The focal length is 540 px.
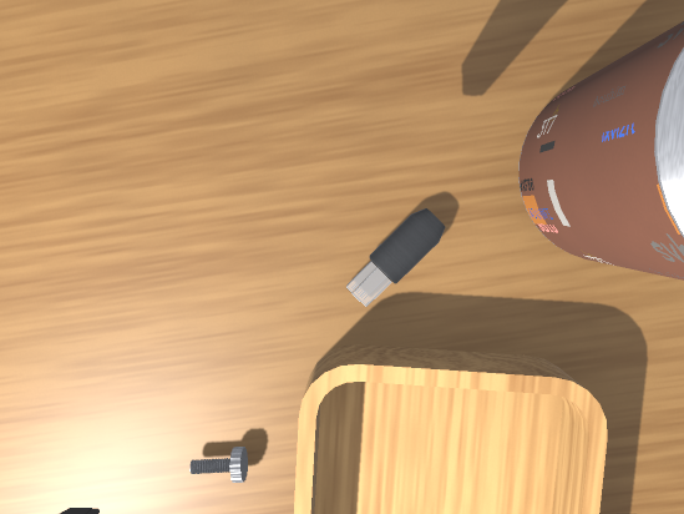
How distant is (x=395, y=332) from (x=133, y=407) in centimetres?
12.0

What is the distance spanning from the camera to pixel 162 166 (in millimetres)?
227

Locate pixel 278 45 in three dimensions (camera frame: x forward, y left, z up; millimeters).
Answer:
(222, 26, 87)

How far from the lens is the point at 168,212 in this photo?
229 millimetres

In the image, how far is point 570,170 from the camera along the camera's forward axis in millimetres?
166

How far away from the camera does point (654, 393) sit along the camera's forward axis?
9.02 inches

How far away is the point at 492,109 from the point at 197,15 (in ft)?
0.416

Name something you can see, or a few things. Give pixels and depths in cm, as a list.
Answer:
- plug (396, 255): 21.5 cm
- tray (446, 458): 23.1 cm
- can (646, 156): 12.2 cm
- bolt (224, 465): 22.8 cm

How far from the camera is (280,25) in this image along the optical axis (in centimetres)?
22.1

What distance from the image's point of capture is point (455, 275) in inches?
8.96

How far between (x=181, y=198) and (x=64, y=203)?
51 millimetres

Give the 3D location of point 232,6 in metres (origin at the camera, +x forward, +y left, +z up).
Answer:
(0.221, 0.045, 0.102)

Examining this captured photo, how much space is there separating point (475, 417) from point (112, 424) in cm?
15.8

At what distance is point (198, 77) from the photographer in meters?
0.224

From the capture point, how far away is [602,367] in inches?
9.01
